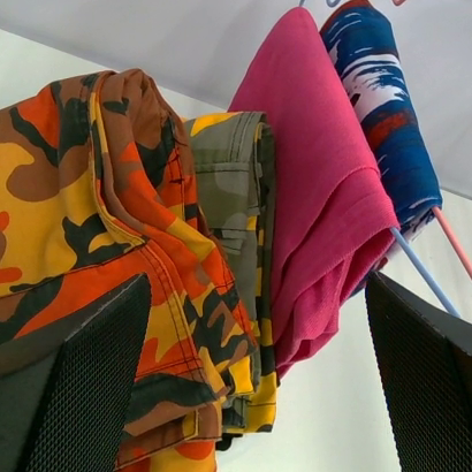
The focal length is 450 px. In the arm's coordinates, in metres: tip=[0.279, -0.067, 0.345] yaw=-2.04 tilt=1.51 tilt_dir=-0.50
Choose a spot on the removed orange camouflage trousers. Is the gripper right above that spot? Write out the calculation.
Removed orange camouflage trousers: at (6, 214)
Where the gripper would land: (146, 406)
Gap right in the picture ≈ -0.120 m
Gap up in the picture ≈ 0.134 m
Picture right, in the arm's axes = (cos(yaw), sin(yaw)) = (cos(-2.04), sin(-2.04)) = (-0.452, -0.892)
Picture up, in the arm's axes = (-sin(yaw), cos(yaw)) = (0.892, -0.452)
Move = gap right · picture right + gap up · picture up = -0.120 · (-0.452, -0.892) + 0.134 · (0.892, -0.452) = (0.174, 0.046) m
Target = tip + move = (0.279, -0.067) + (0.174, 0.046) = (0.453, -0.021) m
Length of the move = √(0.174² + 0.046²) = 0.180 m
Lined up (within 0.02 m)? 0.180 ≥ 0.02, so no
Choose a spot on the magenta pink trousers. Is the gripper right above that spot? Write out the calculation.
Magenta pink trousers: at (321, 204)
Where the gripper would land: (146, 406)
Gap right in the picture ≈ 0.083 m
Gap up in the picture ≈ 0.119 m
Picture right, in the arm's axes = (cos(yaw), sin(yaw)) = (cos(-2.04), sin(-2.04)) = (-0.452, -0.892)
Picture up, in the arm's axes = (-sin(yaw), cos(yaw)) = (0.892, -0.452)
Move = gap right · picture right + gap up · picture up = 0.083 · (-0.452, -0.892) + 0.119 · (0.892, -0.452) = (0.069, -0.128) m
Target = tip + move = (0.279, -0.067) + (0.069, -0.128) = (0.348, -0.195) m
Length of the move = √(0.069² + (-0.128)²) = 0.145 m
Lined up (within 0.02 m)? 0.145 ≥ 0.02, so no
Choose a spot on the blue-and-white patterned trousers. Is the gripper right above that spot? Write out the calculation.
Blue-and-white patterned trousers: at (385, 100)
Where the gripper would land: (146, 406)
Gap right in the picture ≈ 0.129 m
Gap up in the picture ≈ 0.214 m
Picture right, in the arm's axes = (cos(yaw), sin(yaw)) = (cos(-2.04), sin(-2.04)) = (-0.452, -0.892)
Picture up, in the arm's axes = (-sin(yaw), cos(yaw)) = (0.892, -0.452)
Move = gap right · picture right + gap up · picture up = 0.129 · (-0.452, -0.892) + 0.214 · (0.892, -0.452) = (0.133, -0.212) m
Target = tip + move = (0.279, -0.067) + (0.133, -0.212) = (0.412, -0.279) m
Length of the move = √(0.133² + (-0.212)²) = 0.250 m
Lined up (within 0.02 m)? 0.250 ≥ 0.02, so no
